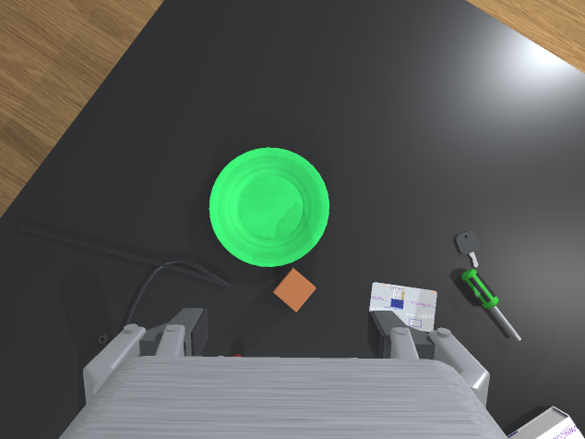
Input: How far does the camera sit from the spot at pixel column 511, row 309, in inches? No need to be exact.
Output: 19 in
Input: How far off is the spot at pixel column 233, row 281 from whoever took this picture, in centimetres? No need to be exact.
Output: 48 cm
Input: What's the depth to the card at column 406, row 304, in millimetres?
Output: 477 mm
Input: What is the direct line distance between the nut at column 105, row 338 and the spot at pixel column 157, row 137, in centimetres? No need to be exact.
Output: 28 cm
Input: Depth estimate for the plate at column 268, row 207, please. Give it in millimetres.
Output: 486 mm
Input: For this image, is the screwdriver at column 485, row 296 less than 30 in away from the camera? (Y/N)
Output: Y
